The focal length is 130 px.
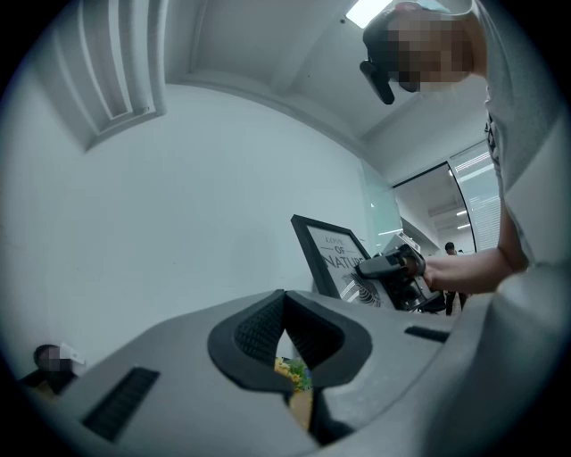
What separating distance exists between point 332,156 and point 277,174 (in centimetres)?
74.1

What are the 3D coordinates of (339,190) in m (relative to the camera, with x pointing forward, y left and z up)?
(1.144, -0.483, 0.326)

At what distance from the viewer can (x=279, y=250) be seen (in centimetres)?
76.4

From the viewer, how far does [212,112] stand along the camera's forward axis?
0.77 metres

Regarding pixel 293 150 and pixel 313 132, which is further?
pixel 313 132

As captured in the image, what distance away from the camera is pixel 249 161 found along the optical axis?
0.81 metres

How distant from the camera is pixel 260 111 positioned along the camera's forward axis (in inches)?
38.63

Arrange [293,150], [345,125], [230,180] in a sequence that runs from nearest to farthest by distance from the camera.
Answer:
[230,180]
[293,150]
[345,125]

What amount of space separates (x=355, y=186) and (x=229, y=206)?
1231mm

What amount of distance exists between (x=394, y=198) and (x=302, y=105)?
1.88 meters

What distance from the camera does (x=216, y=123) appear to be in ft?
2.52

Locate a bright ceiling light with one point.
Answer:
(369, 11)

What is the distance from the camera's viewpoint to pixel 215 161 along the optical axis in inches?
28.03

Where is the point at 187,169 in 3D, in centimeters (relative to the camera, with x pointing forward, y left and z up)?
(62.8, 55.4, 32.5)

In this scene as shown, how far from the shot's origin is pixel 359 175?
1411 millimetres

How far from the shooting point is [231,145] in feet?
2.57

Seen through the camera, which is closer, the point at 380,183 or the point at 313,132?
the point at 313,132

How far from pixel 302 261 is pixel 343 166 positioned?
1105 mm
